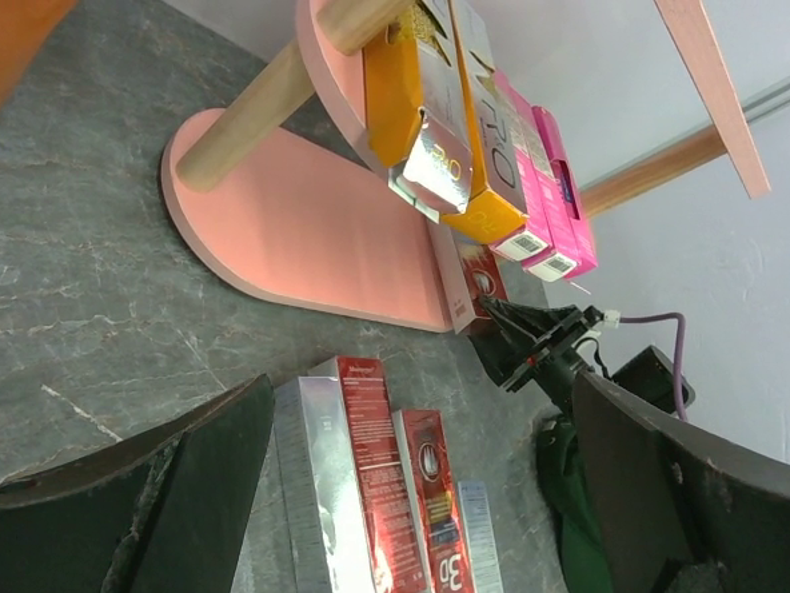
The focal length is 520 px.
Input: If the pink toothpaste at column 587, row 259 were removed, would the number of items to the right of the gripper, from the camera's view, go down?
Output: yes
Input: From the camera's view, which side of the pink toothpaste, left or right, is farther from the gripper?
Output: right
